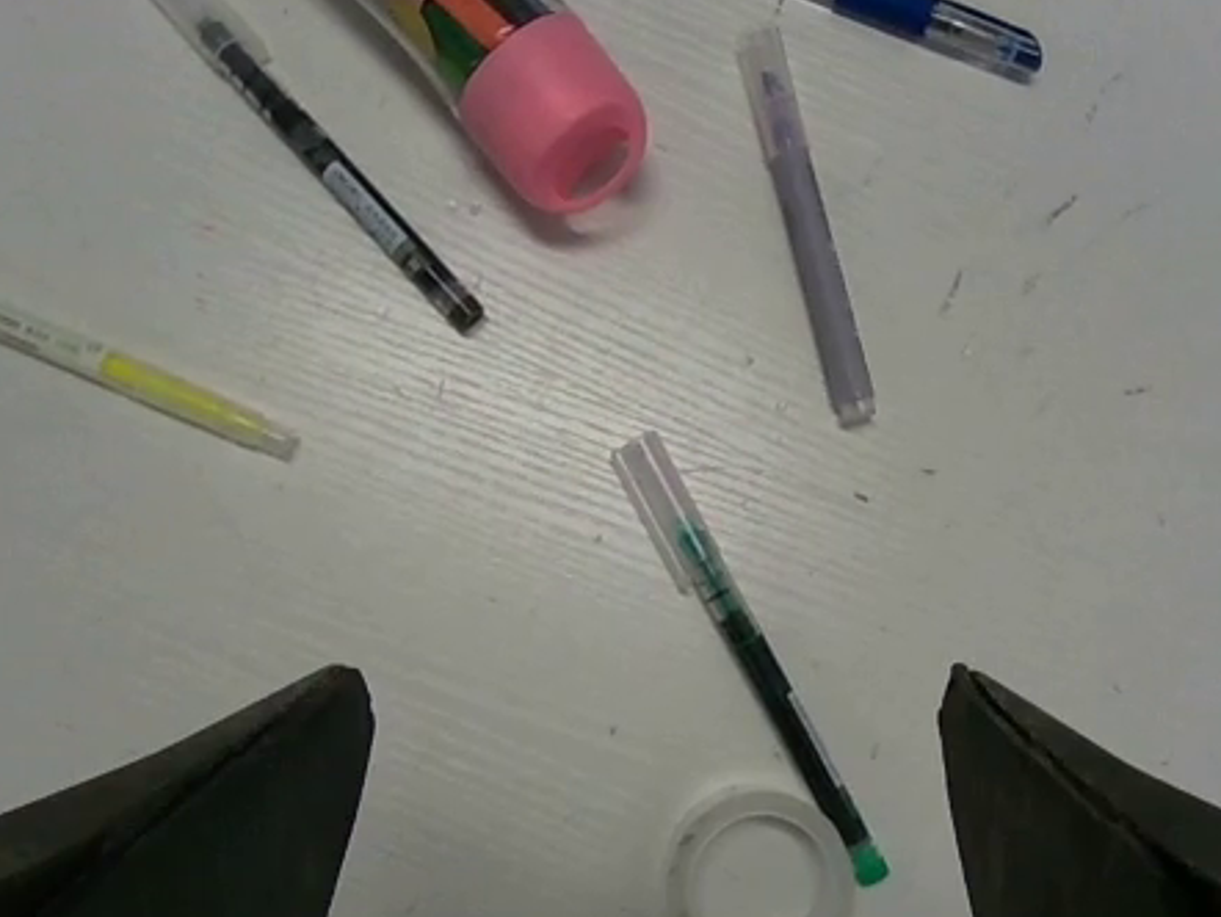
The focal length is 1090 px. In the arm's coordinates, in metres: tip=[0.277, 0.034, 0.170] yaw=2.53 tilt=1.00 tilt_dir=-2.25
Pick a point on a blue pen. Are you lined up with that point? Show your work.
Blue pen: pixel (959, 31)
Going straight down, the gripper lands at: (621, 694)
Offset right in the picture ≈ 0.099 m
Offset up in the picture ≈ 0.199 m
Picture right, in the arm's axes = (cos(yaw), sin(yaw)) = (cos(2.53), sin(2.53)) = (-0.819, 0.574)
Picture up, in the arm's axes = (-sin(yaw), cos(yaw)) = (-0.574, -0.819)
Move = offset right × picture right + offset up × picture up = 0.099 × (-0.819, 0.574) + 0.199 × (-0.574, -0.819) = (-0.195, -0.106) m
Goal = tip + move = (0.277, 0.034) + (-0.195, -0.106) = (0.082, -0.072) m
Length of the move = √((-0.195)² + (-0.106)²) = 0.222 m
Lined up (within 0.02 m)? 0.222 ≥ 0.02, so no
